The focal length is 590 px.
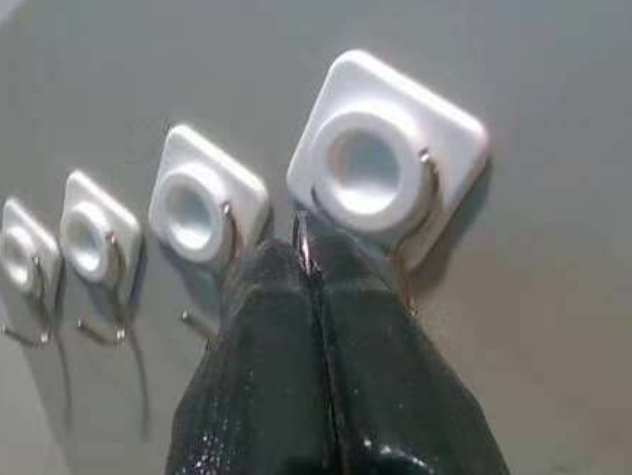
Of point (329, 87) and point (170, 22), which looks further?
point (170, 22)

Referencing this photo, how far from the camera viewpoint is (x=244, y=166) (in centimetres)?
15.9

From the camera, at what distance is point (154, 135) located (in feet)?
0.580

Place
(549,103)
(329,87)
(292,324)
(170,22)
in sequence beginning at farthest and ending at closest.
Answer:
(170,22), (329,87), (549,103), (292,324)

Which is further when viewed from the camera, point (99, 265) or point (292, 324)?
point (99, 265)

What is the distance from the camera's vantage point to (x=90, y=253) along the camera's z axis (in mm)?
207

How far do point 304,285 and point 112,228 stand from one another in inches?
5.34

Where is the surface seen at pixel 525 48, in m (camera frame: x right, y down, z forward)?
(0.039, -0.036, 0.113)

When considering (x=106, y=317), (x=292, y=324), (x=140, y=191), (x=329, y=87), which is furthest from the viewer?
(x=106, y=317)

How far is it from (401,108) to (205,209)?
6.9 centimetres

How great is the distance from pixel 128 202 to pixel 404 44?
110 mm

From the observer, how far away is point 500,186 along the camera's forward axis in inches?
4.88

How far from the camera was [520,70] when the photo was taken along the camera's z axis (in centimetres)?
11.5

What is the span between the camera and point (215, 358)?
0.224ft

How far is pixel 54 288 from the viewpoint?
230mm

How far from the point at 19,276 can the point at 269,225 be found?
0.452 ft

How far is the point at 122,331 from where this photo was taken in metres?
0.219

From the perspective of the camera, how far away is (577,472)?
132mm

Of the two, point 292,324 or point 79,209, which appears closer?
point 292,324

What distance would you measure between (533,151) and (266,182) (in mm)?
67

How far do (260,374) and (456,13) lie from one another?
8.7 cm

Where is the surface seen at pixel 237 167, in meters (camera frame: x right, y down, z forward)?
(-0.021, -0.019, 0.159)

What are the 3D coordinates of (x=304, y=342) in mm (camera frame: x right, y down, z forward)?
(-1, 12, 68)
